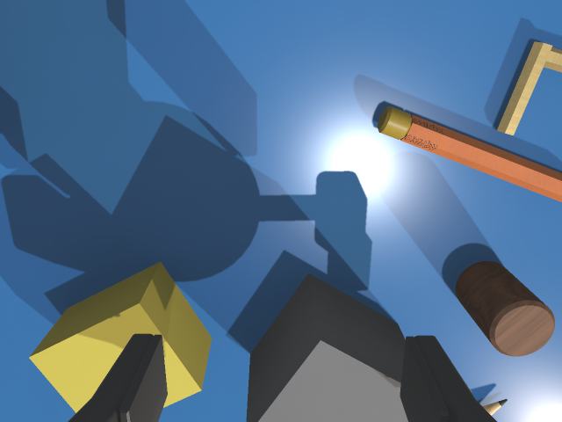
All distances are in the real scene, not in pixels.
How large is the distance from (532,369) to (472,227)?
0.256 feet

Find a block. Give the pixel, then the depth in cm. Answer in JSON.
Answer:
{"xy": [327, 361], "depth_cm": 14.6}

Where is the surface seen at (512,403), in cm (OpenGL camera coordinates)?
(10.7, -8.9, -21.1)

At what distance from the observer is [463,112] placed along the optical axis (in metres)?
0.166

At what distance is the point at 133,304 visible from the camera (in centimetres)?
15.4

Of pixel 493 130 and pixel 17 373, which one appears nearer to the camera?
pixel 493 130

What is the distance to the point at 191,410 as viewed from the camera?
208 mm

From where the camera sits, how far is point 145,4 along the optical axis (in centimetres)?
15.2

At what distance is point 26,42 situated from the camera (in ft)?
0.508

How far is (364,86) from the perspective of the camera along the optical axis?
162 millimetres

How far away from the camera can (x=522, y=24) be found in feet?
0.515

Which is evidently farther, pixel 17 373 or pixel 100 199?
pixel 17 373

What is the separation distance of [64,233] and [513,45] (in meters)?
0.179

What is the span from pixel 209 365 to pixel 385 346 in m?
0.079

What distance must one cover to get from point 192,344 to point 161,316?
2.1cm

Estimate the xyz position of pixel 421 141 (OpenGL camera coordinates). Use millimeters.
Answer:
(49, 24, -160)

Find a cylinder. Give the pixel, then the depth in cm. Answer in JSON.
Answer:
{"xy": [505, 309], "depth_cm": 15.7}

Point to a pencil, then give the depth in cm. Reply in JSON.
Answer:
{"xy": [470, 152], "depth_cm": 16.2}

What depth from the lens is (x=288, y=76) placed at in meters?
0.161
